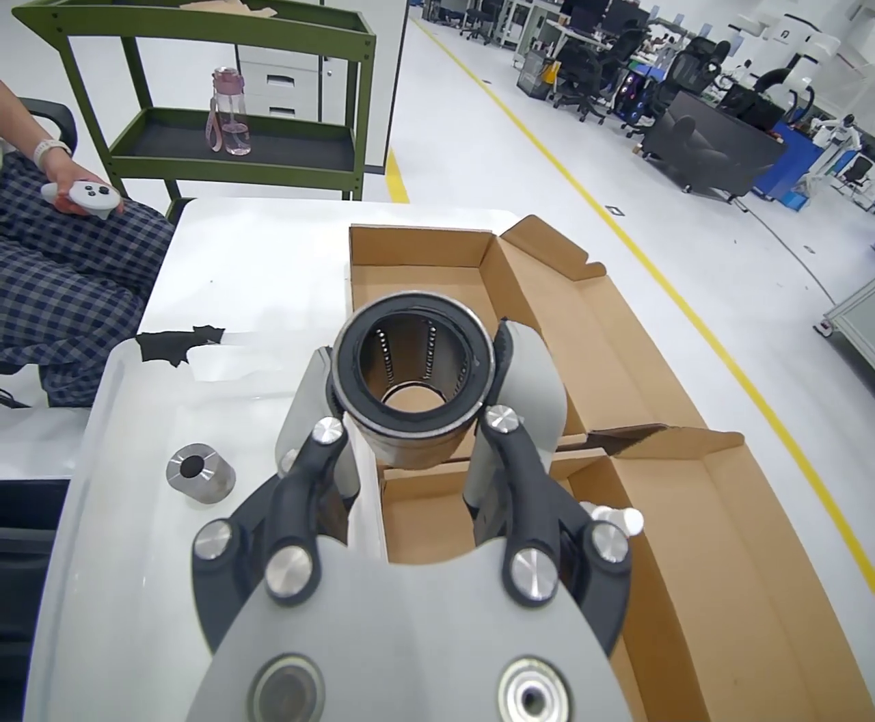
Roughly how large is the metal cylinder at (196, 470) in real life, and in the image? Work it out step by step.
True size ≈ 5.8 cm
Edges: (172, 456), (231, 490)
Size in pixels = √((231 − 172)² + (490 − 456)²) = 68 px
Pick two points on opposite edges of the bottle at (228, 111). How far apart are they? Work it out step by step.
True size ≈ 9.7 cm
Edges: (210, 113), (245, 110)
Size in pixels = √((245 − 210)² + (113 − 110)²) = 35 px
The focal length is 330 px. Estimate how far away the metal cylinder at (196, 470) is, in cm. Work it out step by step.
Depth = focal length × true size / size in pixels = 330 × 5.8 / 68 = 28.1 cm
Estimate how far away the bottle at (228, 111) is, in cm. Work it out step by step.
Depth = focal length × true size / size in pixels = 330 × 9.7 / 35 = 91.5 cm
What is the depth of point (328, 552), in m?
0.06
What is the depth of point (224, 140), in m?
0.94
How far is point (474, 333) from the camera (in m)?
0.11
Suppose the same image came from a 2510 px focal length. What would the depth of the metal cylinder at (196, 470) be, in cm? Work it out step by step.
Depth = focal length × true size / size in pixels = 2510 × 5.8 / 68 = 214.1 cm
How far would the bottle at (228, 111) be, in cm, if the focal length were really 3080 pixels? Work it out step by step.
Depth = focal length × true size / size in pixels = 3080 × 9.7 / 35 = 853.6 cm
